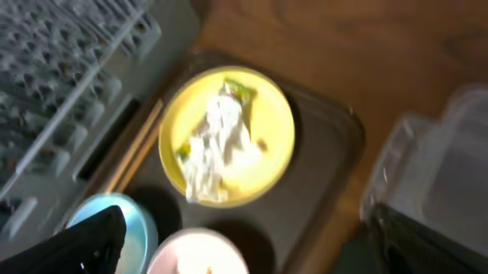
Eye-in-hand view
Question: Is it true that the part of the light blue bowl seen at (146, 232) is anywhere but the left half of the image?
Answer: no

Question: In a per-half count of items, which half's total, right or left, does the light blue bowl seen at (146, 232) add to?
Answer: left

